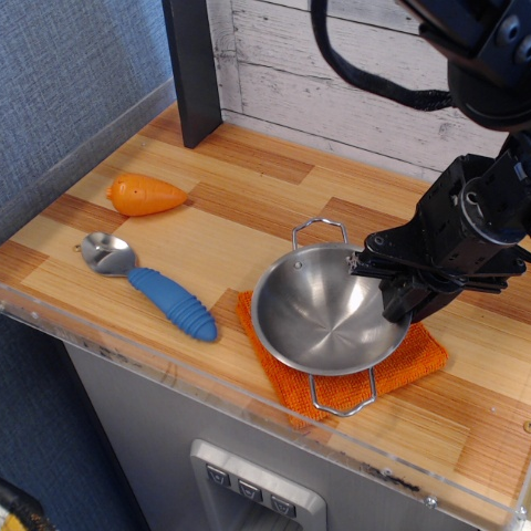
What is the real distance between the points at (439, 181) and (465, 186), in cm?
3.0
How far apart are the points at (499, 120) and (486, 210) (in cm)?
11.1
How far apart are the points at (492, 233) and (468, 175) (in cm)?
3.7
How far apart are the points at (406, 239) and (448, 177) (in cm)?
4.0
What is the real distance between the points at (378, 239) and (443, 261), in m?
0.036
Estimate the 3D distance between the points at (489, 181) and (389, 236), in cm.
6.3
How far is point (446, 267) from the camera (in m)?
0.366
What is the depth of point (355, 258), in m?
0.372
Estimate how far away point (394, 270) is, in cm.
37.6
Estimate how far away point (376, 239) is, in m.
0.358
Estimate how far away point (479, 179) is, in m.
0.346
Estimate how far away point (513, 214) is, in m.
0.318
